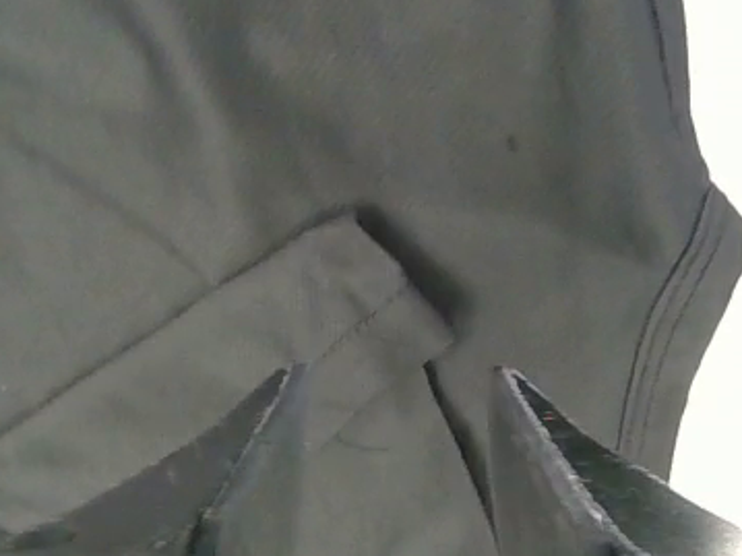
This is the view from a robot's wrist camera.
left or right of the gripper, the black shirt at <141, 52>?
The black shirt at <141, 52>? left.
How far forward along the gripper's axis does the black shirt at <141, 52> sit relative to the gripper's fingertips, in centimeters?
The black shirt at <141, 52> is 7 centimeters ahead.
